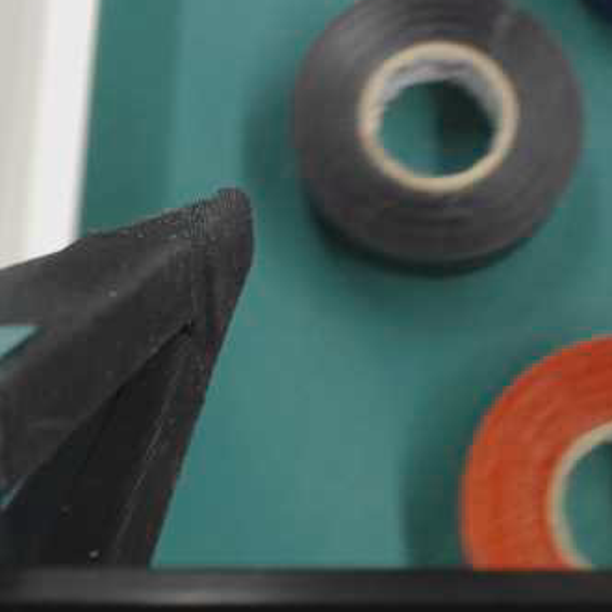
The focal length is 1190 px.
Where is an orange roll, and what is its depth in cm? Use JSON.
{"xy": [518, 473], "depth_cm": 25.9}
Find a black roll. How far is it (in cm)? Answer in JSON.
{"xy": [340, 132], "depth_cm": 28.0}
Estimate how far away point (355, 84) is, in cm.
28.5
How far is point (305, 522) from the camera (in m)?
0.27
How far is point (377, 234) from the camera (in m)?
0.27
